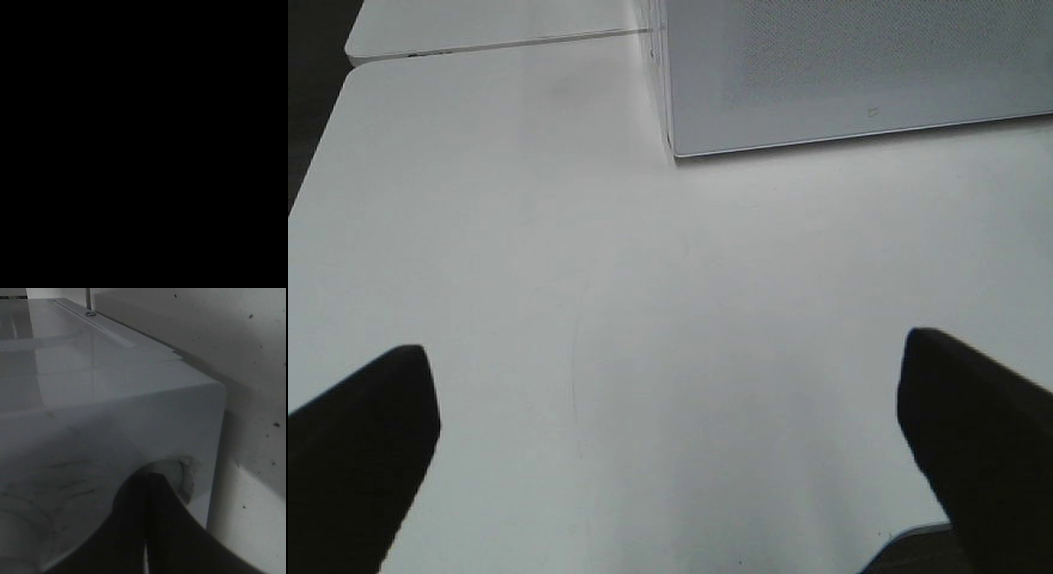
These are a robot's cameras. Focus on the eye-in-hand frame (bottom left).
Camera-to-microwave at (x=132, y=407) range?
9.8 cm
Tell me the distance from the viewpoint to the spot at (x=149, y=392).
10.0 cm
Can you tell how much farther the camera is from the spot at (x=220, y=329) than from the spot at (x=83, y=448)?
4.1 cm
